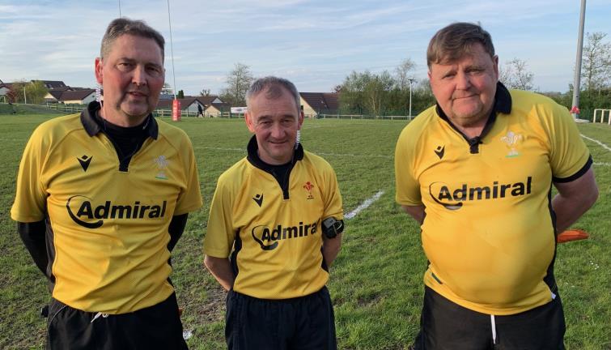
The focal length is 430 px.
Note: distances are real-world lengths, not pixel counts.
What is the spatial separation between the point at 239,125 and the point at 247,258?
2776 cm

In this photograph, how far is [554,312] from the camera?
7.18ft

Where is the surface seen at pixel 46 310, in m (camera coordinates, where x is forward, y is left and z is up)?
(2.27, 1.37, -0.72)

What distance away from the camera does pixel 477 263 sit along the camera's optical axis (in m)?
2.13

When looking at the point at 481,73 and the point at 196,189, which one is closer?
the point at 481,73

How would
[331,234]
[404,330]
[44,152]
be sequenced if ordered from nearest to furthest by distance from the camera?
[44,152]
[331,234]
[404,330]

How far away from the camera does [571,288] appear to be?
407cm

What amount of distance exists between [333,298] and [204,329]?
1208 millimetres

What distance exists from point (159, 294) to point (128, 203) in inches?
20.2

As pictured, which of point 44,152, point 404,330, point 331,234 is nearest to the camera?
point 44,152

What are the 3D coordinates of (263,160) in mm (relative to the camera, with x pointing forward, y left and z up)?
(2422, 238, 85)

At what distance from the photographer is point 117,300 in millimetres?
2100

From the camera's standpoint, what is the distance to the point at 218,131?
922 inches

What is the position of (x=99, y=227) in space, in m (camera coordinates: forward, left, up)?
(2.08, 1.00, -0.25)

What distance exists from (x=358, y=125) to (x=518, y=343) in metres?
29.1

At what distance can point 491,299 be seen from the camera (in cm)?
214

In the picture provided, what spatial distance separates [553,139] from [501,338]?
3.39 feet

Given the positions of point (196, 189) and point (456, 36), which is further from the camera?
point (196, 189)

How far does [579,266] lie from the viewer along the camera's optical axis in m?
4.55

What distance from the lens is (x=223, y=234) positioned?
2.39 meters

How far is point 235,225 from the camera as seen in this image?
2.35 meters

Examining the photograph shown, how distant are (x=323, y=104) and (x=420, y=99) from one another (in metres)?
21.4
